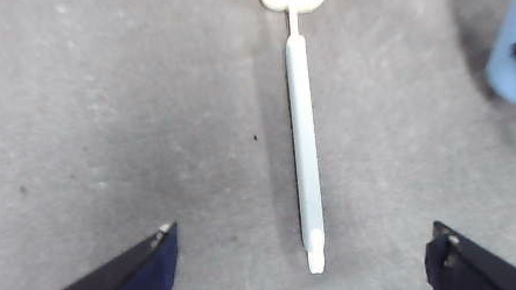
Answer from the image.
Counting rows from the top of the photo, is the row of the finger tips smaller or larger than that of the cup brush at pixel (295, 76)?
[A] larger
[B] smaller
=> A
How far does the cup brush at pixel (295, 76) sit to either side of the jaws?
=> 0.6 cm left
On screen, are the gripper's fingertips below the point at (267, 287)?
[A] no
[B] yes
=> A
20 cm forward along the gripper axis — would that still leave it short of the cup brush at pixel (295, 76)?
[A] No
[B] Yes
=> B
